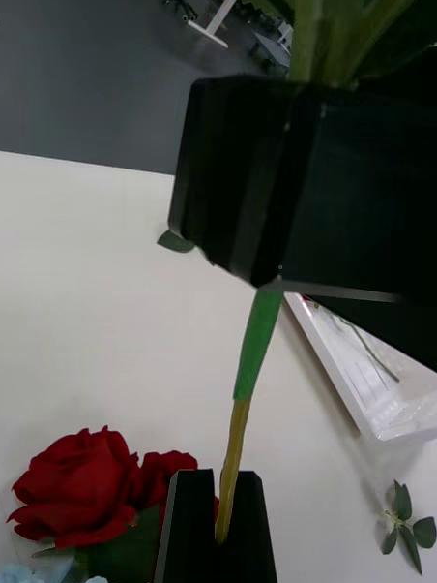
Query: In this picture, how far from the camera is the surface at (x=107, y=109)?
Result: 84.9in
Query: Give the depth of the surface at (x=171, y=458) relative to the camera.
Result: 12.0in
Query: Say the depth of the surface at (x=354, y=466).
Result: 21.1in
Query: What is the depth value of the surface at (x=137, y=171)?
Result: 23.1in
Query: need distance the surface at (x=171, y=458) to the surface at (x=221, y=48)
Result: 192.3in
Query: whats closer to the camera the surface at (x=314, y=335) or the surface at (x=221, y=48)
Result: the surface at (x=314, y=335)
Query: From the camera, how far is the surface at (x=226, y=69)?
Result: 155.5in
